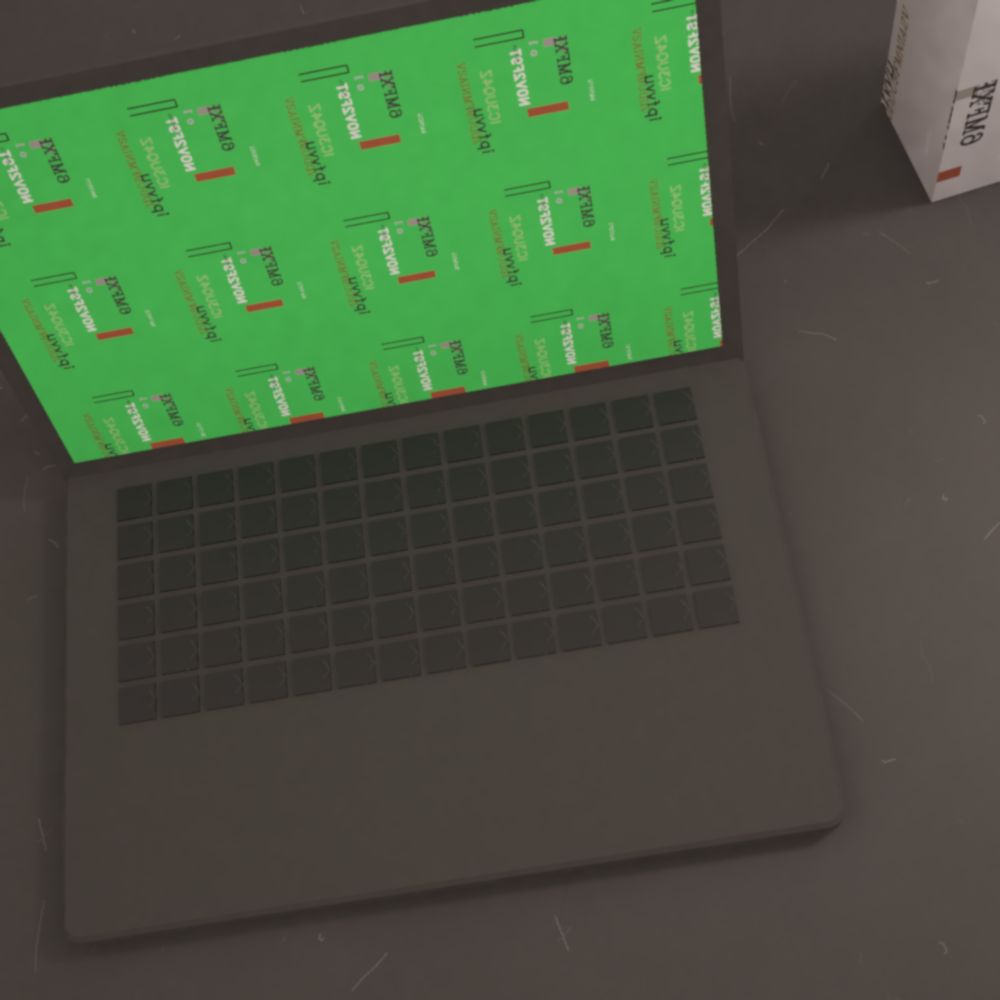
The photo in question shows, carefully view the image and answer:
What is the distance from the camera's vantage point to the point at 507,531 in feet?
1.979

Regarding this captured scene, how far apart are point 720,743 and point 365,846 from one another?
0.146m

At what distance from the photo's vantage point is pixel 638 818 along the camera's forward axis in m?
0.547

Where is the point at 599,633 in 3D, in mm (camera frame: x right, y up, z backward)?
(41, -55, -579)

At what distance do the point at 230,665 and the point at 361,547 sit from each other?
0.246ft

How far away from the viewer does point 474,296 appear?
0.587 m

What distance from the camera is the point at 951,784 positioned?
1.795 feet

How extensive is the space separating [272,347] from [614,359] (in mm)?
149

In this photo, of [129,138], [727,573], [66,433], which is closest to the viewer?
[129,138]

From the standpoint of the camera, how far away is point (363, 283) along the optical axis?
579mm

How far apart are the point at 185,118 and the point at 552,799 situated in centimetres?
29.5

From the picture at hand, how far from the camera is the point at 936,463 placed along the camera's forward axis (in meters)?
0.602

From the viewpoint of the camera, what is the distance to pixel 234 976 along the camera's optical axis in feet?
1.823

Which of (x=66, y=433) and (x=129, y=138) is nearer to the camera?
(x=129, y=138)

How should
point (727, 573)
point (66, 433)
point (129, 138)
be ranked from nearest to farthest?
point (129, 138) < point (727, 573) < point (66, 433)

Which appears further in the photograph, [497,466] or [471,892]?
[497,466]

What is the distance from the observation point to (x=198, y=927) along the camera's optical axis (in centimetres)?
56.1

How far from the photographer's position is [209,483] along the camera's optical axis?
24.94 inches

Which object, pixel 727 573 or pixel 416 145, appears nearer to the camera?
pixel 416 145

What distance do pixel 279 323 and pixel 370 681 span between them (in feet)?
0.508

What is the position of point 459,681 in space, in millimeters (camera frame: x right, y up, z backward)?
(-17, -75, -580)

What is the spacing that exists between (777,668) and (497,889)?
0.466 feet

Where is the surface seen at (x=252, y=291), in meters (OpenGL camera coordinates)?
(-0.102, 0.086, -0.577)
